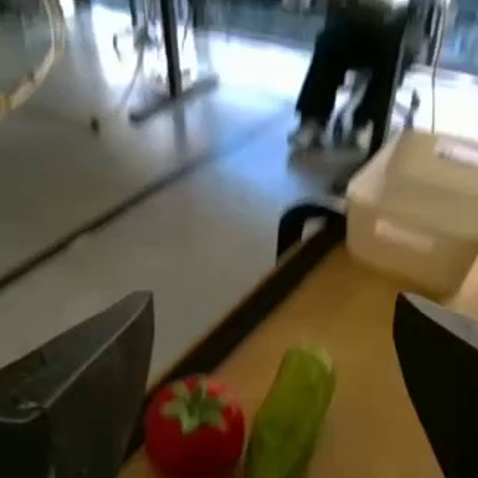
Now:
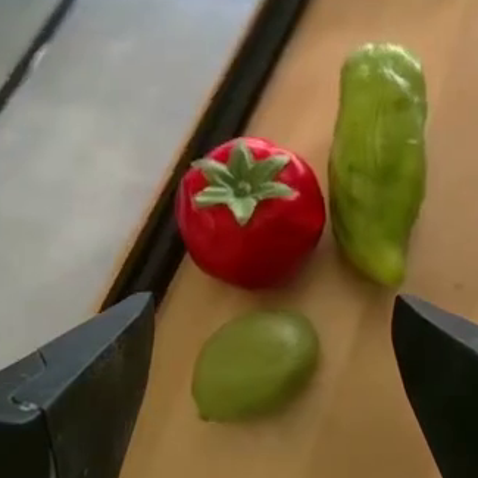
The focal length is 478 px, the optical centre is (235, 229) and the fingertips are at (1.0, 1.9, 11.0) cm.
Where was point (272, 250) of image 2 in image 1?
[199, 461]
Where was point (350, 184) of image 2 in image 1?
[263, 432]
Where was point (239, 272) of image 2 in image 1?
[173, 469]
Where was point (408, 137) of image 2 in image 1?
[308, 412]
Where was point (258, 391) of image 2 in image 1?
out of view
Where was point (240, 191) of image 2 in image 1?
[191, 412]
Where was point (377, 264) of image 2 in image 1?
out of view
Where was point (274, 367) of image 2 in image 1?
out of view
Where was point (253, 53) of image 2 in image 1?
[241, 318]
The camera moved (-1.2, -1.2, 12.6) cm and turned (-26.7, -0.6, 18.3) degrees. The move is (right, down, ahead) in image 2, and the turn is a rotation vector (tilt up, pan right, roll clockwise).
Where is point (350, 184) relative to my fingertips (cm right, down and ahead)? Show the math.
Match in image 1: (263, 432)
Lens distortion: small
With the camera's turn undone = (263, 432) rotated by (26.7, 0.6, -18.3) degrees = (289, 184)
Disparity in x = 289 - 350 = -61 px
Pixels from centre = 289 - 235 = 54 px
Depth = (focal length * move right - pixels from centre * move ahead) / disparity = (478 * (-1.2) - 54 * 12.6) / (-61) = (-573.6 - 680.4) / (-61) = -1254 / (-61) = 20.6 cm
Right of the camera = (x - centre x) * depth / focal length = (350 - 235) * 20.6 / 478 = 5.0 cm
Down from the camera = (y - centre y) * depth / focal length = (184 - 229) * 20.6 / 478 = -1.9 cm
From the fingertips = (right, down, depth) - fingertips = (5.0, -1.9, 20.6) - (1.0, 1.9, 11.0) = (4.0, -3.8, 9.6) cm
Is that point where the fingertips would close? no
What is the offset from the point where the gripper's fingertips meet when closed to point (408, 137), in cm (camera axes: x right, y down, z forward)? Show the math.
Match in image 1: (308, 412)
Lens distortion: small
With the camera's turn undone = (308, 412) rotated by (26.7, 0.6, -18.3) degrees = (326, 154)
Disparity in x = 326 - 408 = -82 px
Pixels from centre = 326 - 235 = 91 px
Depth = (focal length * move right - pixels from centre * move ahead) / disparity = (478 * (-1.2) - 91 * 12.6) / (-82) = (-573.6 - 1146.6) / (-82) = -1720.2 / (-82) = 21.0 cm
Right of the camera = (x - centre x) * depth / focal length = (408 - 235) * 21.0 / 478 = 7.6 cm
Down from the camera = (y - centre y) * depth / focal length = (137 - 229) * 21.0 / 478 = -4.0 cm
From the fingertips = (right, down, depth) - fingertips = (7.6, -4.0, 21.0) - (1.0, 1.9, 11.0) = (6.6, -5.9, 10.0) cm
Is that point where the fingertips would close? no
